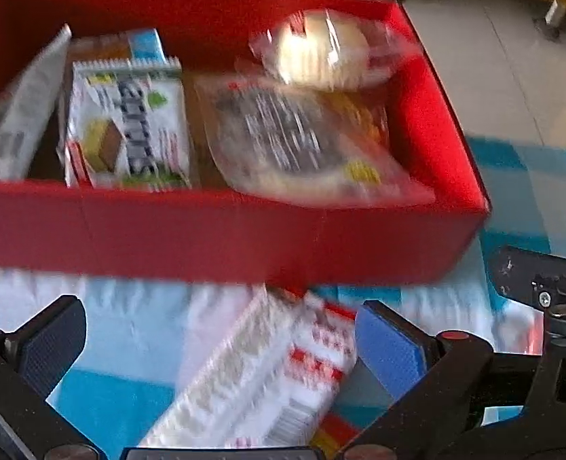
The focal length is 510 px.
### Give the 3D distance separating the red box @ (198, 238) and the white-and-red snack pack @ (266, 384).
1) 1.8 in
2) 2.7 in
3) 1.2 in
2

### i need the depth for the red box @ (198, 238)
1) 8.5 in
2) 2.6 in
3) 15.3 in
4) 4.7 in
1

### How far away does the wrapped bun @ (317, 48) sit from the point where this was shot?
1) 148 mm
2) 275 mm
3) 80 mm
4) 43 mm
2

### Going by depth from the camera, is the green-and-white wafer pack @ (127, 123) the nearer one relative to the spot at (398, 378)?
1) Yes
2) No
2

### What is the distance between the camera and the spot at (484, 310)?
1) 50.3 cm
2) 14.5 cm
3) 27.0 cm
3

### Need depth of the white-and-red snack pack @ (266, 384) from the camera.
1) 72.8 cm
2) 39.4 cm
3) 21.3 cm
3

